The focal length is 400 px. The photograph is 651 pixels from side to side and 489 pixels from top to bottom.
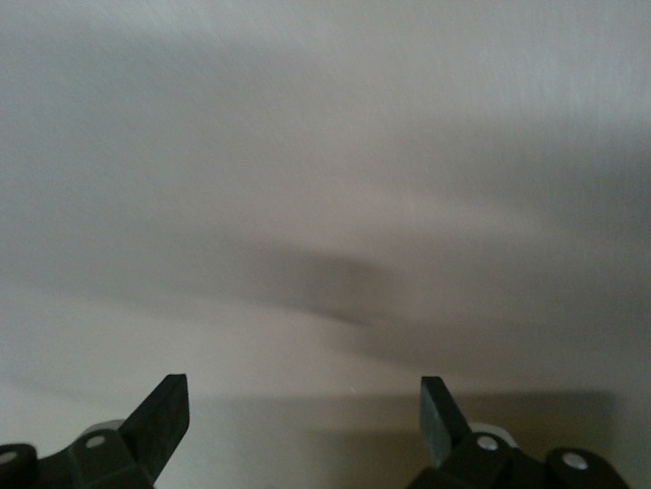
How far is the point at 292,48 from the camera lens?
0.17 metres

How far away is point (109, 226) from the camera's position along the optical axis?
212 millimetres

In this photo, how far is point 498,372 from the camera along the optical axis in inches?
8.56

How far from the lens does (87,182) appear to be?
204 mm

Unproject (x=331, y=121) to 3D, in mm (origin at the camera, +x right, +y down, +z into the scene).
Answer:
(1, -57, 176)

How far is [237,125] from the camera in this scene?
0.18 meters

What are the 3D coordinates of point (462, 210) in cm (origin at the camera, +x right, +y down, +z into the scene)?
(6.3, -1.8, 18.4)

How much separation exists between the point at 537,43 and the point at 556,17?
1.0 cm

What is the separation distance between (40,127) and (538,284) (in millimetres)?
260

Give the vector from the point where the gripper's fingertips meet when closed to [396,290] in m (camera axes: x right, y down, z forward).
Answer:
(0.045, -0.040, 0.041)

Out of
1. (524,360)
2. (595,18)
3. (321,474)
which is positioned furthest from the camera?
(321,474)

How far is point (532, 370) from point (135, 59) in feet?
0.83

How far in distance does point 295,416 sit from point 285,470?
0.174 ft

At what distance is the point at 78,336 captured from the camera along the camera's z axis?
0.810 feet

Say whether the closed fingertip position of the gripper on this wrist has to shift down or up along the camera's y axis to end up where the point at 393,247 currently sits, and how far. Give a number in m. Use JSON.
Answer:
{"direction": "up", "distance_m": 0.063}

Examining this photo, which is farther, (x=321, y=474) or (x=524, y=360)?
(x=321, y=474)

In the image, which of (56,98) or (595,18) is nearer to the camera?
(595,18)

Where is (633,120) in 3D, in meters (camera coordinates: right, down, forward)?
(0.125, -0.053, 0.161)

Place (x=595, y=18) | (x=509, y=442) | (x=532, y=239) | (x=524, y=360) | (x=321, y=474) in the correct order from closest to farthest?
1. (x=509, y=442)
2. (x=595, y=18)
3. (x=532, y=239)
4. (x=524, y=360)
5. (x=321, y=474)

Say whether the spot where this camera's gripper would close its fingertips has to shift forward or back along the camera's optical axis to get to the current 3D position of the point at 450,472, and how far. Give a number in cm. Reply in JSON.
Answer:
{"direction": "back", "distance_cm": 7.7}

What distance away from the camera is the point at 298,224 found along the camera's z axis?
19.8 centimetres

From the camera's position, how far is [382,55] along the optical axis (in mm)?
163

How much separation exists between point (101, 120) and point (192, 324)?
118 mm

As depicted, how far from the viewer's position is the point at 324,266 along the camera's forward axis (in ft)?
0.67

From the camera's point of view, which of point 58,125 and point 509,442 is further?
point 58,125

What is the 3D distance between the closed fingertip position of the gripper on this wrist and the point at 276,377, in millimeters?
80

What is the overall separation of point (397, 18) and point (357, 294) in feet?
0.42
